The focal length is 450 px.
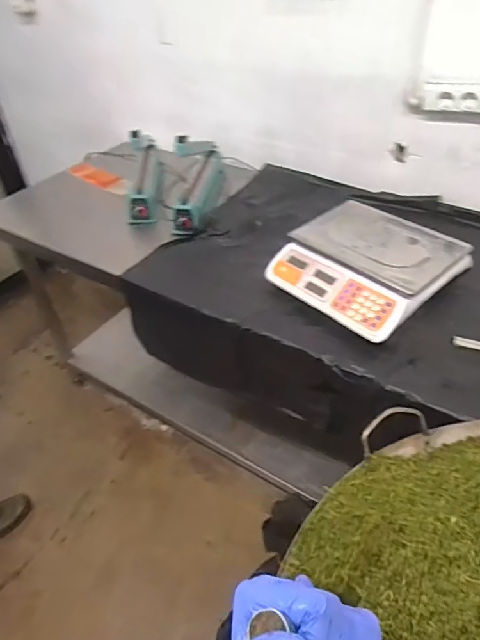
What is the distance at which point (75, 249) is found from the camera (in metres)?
1.812

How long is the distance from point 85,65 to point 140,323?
1305 millimetres

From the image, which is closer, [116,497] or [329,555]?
[329,555]

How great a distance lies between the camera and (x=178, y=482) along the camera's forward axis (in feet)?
5.485

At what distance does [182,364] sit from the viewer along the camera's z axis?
4.220 ft

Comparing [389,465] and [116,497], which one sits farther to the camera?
[116,497]

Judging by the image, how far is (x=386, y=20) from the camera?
1.142m

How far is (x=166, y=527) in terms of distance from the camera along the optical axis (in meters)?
1.525

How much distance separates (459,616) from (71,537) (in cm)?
137.5

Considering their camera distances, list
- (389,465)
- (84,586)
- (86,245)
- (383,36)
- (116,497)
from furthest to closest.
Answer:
(86,245) > (116,497) > (84,586) > (383,36) > (389,465)

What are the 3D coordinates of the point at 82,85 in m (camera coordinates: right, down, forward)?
(-0.679, -1.014, 1.951)

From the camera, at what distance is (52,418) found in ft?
6.332

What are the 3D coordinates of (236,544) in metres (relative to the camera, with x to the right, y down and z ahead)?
(-0.012, 0.751, 1.510)

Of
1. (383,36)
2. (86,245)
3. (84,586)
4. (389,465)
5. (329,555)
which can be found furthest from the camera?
(86,245)

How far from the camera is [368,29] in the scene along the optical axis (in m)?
1.178

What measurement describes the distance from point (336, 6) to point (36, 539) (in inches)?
71.87

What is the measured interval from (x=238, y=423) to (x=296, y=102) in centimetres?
106.7

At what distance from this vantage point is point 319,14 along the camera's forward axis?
123.7cm

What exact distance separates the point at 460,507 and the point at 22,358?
6.718ft

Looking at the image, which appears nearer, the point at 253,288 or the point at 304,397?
the point at 253,288

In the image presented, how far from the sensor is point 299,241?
1.032 metres

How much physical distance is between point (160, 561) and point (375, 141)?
1.440 meters

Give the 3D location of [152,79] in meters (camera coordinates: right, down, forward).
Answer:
(-0.323, -0.892, 1.670)
